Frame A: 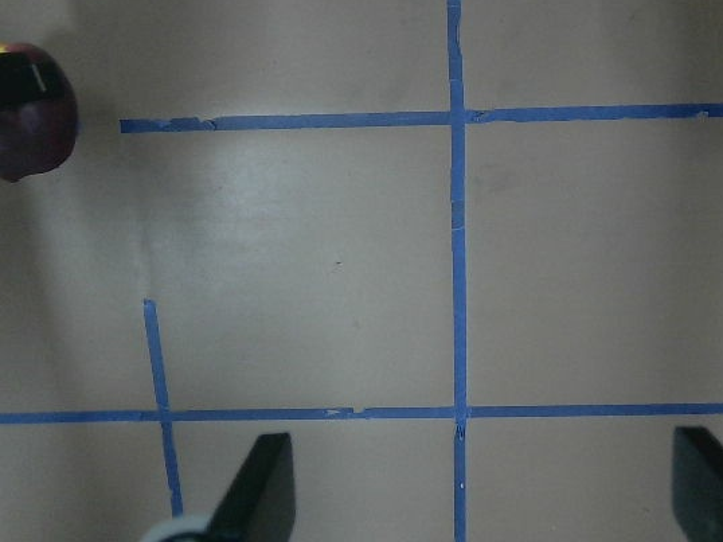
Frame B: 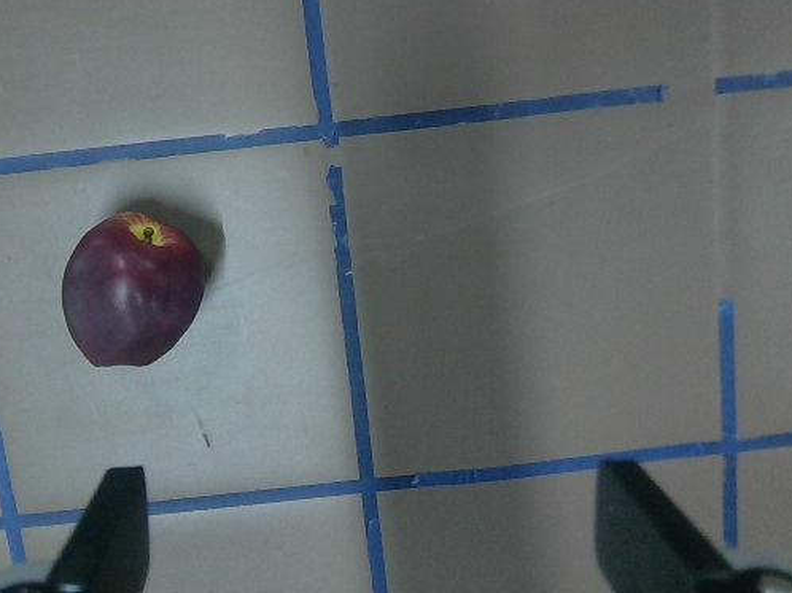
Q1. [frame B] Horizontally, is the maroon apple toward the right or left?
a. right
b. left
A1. b. left

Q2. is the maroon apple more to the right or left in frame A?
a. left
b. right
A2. a. left

